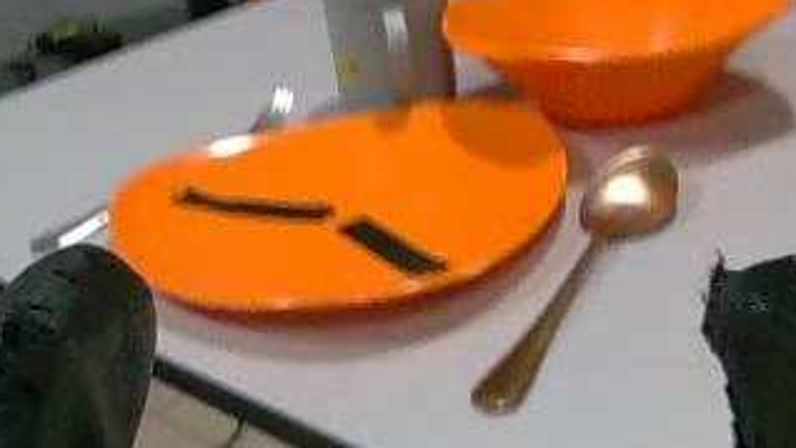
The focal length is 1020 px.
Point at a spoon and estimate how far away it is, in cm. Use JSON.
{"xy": [632, 196], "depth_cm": 43.1}
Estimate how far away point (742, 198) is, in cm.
45.1
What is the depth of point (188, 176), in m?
0.543
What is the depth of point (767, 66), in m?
0.591
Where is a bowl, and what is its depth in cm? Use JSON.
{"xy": [571, 31], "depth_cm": 61.7}
